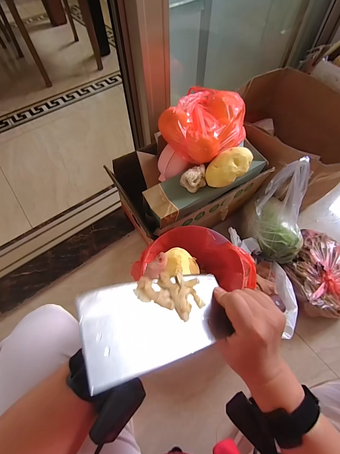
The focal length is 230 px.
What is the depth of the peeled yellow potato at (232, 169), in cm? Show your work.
Edges: (206, 183), (251, 152)
True span ≈ 13.8 cm
Span in the image = sqrt((251 - 206)^2 + (183 - 152)^2) = 55 px
Depth = focal length * true span / span in the image = 230 * 13.8 / 55 = 57.7 cm
